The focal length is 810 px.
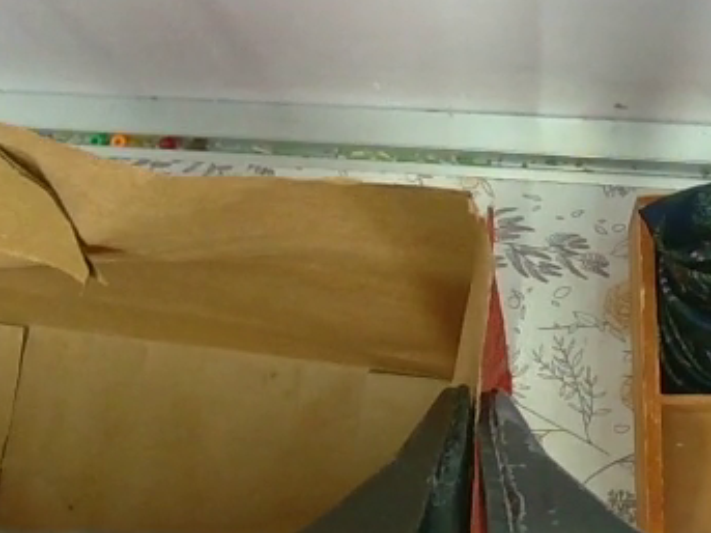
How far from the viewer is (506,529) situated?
7.9 centimetres

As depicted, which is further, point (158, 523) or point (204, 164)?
point (204, 164)

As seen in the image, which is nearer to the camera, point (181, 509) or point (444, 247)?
point (444, 247)

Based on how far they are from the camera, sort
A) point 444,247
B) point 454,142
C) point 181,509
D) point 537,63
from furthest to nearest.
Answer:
point 454,142
point 537,63
point 181,509
point 444,247

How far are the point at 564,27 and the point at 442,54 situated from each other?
6.1 centimetres

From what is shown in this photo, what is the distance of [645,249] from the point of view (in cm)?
33.2

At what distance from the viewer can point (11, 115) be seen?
49.3 cm

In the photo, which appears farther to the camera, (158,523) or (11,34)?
(11,34)

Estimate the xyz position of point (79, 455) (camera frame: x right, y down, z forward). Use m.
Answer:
(-0.087, 0.060, 0.270)

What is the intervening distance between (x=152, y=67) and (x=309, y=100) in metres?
0.080

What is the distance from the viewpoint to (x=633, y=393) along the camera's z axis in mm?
355

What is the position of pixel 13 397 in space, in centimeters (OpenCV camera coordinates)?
(-10.9, 4.3, 27.8)

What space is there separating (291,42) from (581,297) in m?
0.180

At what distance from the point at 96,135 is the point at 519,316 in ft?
0.847

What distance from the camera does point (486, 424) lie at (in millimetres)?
119

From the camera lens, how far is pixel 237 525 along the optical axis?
10.08 inches

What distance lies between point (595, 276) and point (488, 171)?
3.06 inches

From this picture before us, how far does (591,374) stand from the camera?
14.67 inches

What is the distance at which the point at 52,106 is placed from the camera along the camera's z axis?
0.487m

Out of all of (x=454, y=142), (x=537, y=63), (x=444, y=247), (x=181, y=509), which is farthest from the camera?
(x=454, y=142)

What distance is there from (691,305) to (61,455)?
0.782 ft

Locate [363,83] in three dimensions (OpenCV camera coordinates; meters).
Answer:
(0.005, -0.091, 0.413)

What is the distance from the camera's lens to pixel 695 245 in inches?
12.26
